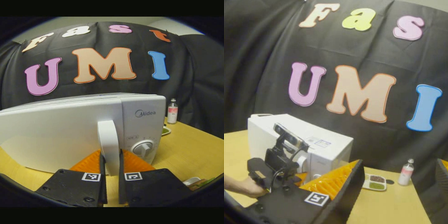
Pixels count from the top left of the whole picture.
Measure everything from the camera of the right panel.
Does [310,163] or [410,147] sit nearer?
[310,163]

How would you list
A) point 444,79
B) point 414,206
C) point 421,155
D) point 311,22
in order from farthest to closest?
point 311,22
point 421,155
point 444,79
point 414,206

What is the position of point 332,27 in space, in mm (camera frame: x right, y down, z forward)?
(-93, -619, 841)

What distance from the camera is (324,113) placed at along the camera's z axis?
90.3 cm

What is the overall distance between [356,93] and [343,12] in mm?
661

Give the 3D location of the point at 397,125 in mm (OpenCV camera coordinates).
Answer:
(336, 88, 754)

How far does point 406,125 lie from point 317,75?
2.119 feet

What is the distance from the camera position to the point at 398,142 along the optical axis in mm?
769

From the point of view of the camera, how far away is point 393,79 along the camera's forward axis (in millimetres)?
727

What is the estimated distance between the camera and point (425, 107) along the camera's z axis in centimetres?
67.9

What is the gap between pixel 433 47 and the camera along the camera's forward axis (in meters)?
0.614

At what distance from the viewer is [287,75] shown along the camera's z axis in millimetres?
977

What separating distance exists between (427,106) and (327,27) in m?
0.876

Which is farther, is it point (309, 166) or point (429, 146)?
point (429, 146)

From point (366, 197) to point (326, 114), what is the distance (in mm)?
568

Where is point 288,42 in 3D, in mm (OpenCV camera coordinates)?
(-440, -560, 967)

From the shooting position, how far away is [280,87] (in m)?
1.009

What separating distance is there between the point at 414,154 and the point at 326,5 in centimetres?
136.3

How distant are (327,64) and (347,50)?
0.527ft

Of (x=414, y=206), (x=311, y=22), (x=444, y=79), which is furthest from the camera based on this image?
(x=311, y=22)

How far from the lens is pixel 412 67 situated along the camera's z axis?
0.680 meters

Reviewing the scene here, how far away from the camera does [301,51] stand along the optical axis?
0.927 m
